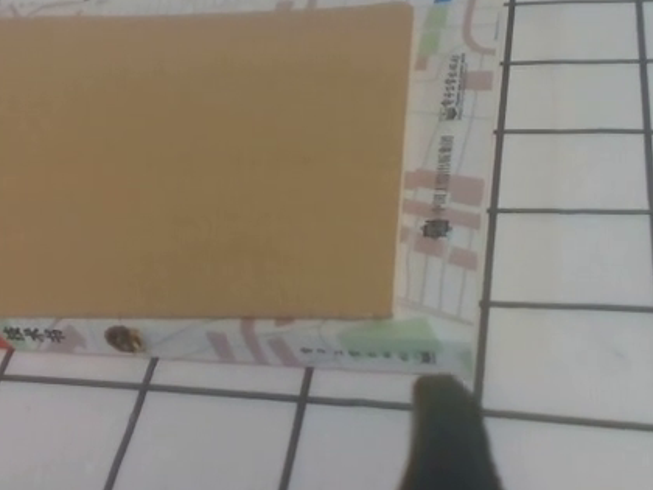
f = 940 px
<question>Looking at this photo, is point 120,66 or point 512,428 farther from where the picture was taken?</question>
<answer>Point 120,66 is further away.</answer>
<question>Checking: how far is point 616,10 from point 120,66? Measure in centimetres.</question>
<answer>It's about 19.5 centimeters.</answer>
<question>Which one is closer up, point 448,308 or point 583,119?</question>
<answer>Going with point 448,308.</answer>
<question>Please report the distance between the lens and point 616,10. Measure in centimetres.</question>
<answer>It's roughly 38.0 centimeters from the lens.</answer>
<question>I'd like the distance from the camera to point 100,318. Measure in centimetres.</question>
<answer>The camera is 27.1 centimeters from point 100,318.</answer>
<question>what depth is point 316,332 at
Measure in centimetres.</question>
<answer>About 26.2 centimeters.</answer>
